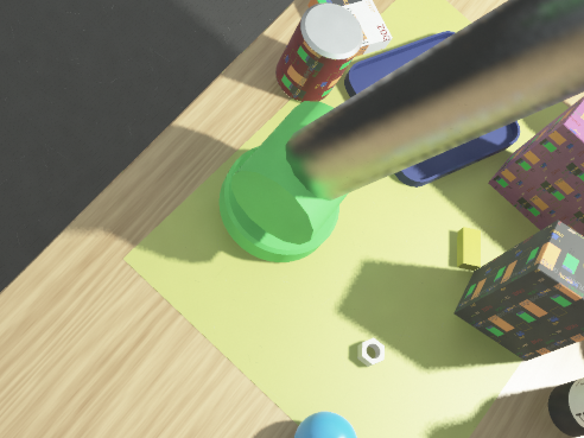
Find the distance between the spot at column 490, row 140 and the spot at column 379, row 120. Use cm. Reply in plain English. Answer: My estimate is 44.2 centimetres.
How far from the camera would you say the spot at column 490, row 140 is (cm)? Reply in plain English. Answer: 108.5 centimetres.
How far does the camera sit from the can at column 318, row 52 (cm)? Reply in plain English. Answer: Approximately 92.9 centimetres.
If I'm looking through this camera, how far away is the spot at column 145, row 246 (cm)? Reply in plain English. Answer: Maybe 90.3 centimetres.
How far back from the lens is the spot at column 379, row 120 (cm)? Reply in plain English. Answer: Maybe 68.3 centimetres.
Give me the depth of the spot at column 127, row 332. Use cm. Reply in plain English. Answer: 86.5 centimetres.
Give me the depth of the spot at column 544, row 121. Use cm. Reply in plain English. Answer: It's roughly 112.6 centimetres from the lens.
